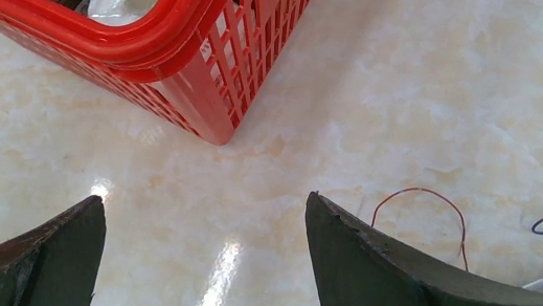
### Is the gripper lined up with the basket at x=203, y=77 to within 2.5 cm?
Yes

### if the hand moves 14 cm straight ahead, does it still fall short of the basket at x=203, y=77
No

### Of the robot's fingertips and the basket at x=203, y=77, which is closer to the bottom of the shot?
The robot's fingertips

